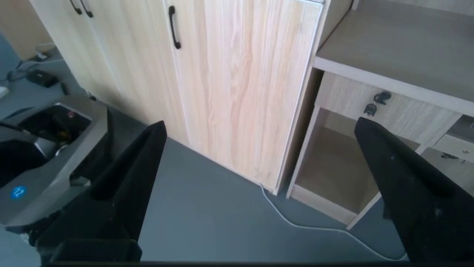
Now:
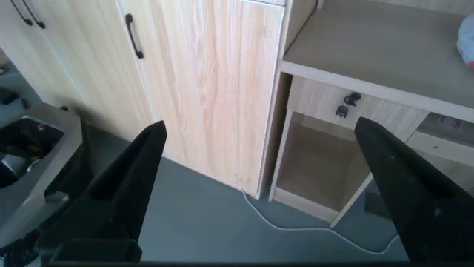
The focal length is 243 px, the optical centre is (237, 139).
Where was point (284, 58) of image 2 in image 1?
[317, 54]
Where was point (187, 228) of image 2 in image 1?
[205, 216]
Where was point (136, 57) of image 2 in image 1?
[174, 47]
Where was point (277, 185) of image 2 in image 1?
[296, 183]
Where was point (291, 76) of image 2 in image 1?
[322, 72]
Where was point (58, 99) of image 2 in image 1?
[94, 85]
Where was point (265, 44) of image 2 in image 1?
[300, 40]
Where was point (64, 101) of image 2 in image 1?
[99, 88]
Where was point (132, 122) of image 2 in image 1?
[162, 112]
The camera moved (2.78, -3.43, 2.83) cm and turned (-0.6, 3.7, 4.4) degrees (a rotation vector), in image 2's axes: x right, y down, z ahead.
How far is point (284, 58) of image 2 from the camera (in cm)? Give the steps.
Match in image 1: (317, 54)
Lens distortion: small
With the camera's turn undone = (317, 54) rotated by (0.6, -3.7, -4.4) degrees = (294, 47)
Parallax in y = 47 - 58 = -11 px
Pixels from centre = 47 - 139 = -92 px
Depth = (focal length * move down - pixels from centre * move ahead) / parallax = (243 * (-3.43) - (-92) * 2.83) / (-11) = (-833.49 - (-260.36)) / (-11) = -573.13 / (-11) = 52.1 cm
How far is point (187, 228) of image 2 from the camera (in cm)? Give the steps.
Match in image 1: (205, 216)
Lens distortion: small
With the camera's turn undone = (205, 216) rotated by (0.6, -3.7, -4.4) degrees = (195, 217)
Parallax in y = 217 - 228 = -11 px
Pixels from centre = 217 - 139 = 78 px
Depth = (focal length * move down - pixels from centre * move ahead) / parallax = (243 * (-3.43) - 78 * 2.83) / (-11) = (-833.49 - 220.74) / (-11) = -1054.23 / (-11) = 95.8 cm
